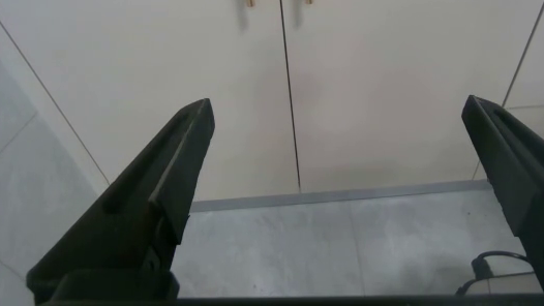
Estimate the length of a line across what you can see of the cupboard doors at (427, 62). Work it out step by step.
Real span ≈ 40.1 cm
Edge pixels: (290, 62), (517, 62)
Apparent span = 517 - 290 = 227 px
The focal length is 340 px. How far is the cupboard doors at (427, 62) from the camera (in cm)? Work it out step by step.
Distance = focal length * real span / apparent span = 340 * 40.1 / 227 = 60.1 cm
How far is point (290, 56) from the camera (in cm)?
54.8
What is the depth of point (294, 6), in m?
0.49
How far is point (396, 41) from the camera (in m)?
0.55
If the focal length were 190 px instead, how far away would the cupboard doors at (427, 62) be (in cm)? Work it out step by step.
Distance = focal length * real span / apparent span = 190 * 40.1 / 227 = 33.6 cm
